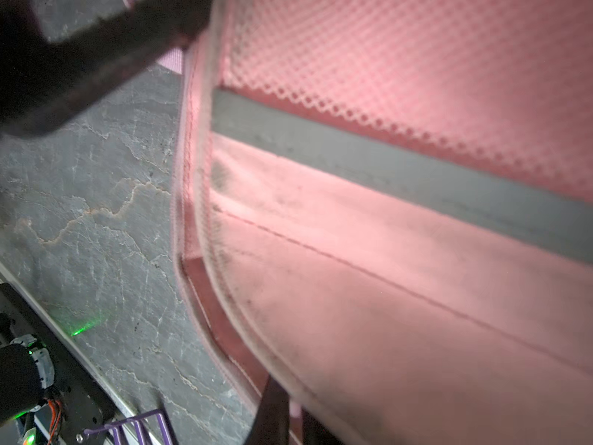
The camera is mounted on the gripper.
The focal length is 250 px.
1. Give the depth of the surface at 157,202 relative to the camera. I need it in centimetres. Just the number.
19.5
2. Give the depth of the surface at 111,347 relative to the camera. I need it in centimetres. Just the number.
22.7
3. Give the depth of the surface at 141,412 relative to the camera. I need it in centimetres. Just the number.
22.0
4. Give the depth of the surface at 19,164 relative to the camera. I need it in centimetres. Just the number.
25.8
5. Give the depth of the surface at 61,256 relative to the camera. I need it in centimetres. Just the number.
24.4
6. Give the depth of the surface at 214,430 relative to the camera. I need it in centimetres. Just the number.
19.1
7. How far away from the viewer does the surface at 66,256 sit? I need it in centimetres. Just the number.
24.1
